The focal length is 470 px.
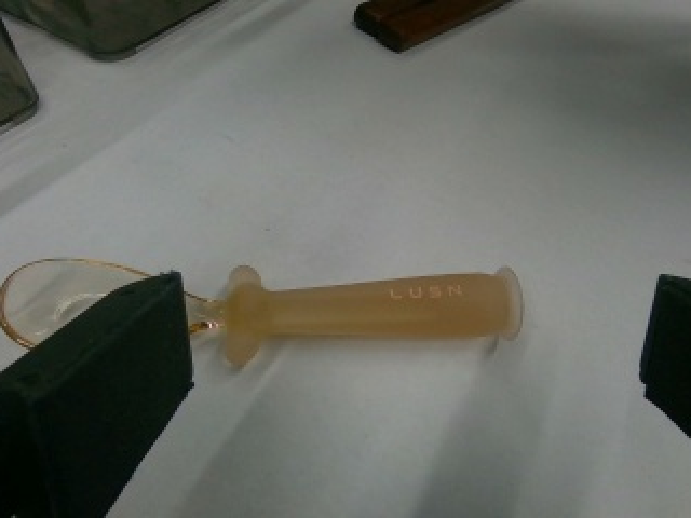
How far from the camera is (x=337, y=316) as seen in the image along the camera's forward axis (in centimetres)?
12.6

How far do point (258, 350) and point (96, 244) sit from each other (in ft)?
0.20

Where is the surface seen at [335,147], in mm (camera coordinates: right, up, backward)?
(-3, 43, -180)

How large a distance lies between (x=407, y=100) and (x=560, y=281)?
10.2 centimetres

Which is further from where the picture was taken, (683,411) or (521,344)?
(521,344)

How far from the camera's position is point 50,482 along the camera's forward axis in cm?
5.8

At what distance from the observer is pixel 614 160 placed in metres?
0.19

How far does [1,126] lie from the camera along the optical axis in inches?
6.57

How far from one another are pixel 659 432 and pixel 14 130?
22.8cm

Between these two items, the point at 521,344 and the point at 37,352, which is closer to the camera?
the point at 37,352

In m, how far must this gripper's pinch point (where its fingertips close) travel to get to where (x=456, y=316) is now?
0.02

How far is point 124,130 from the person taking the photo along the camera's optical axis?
175 millimetres

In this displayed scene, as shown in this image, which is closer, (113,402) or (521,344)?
(113,402)

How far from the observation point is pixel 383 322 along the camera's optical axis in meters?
0.13

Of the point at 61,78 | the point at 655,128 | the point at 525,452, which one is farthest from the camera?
the point at 655,128

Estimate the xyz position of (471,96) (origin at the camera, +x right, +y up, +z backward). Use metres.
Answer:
(0.058, 0.074, -0.210)

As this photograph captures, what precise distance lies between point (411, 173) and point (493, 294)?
0.220 feet

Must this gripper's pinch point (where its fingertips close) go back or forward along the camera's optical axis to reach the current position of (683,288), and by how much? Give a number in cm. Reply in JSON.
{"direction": "back", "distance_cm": 4.2}

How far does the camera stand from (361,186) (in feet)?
0.56

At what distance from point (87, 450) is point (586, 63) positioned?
27.0 centimetres

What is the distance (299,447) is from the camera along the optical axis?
11.6cm

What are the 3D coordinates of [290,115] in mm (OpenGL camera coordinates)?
(-22, 57, -189)

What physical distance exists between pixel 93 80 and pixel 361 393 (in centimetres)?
16.1

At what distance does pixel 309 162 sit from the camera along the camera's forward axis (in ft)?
0.57

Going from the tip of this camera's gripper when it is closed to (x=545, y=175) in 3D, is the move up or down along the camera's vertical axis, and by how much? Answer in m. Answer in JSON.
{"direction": "up", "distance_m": 0.041}

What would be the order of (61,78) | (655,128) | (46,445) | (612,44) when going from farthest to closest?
1. (612,44)
2. (655,128)
3. (61,78)
4. (46,445)

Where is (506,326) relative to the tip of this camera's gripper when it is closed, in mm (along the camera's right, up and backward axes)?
(28, -11, -14)
